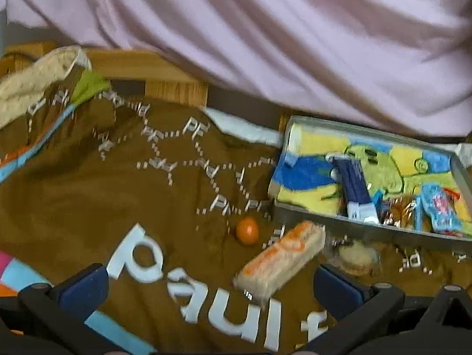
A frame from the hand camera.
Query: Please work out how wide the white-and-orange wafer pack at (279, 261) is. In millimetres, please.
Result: Around 43 mm.
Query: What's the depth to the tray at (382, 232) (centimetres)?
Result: Around 37.7 cm.
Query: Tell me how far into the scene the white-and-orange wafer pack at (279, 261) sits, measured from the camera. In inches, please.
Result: Around 12.7 in.
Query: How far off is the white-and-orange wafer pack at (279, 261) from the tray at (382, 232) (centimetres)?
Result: Around 16.4 cm.
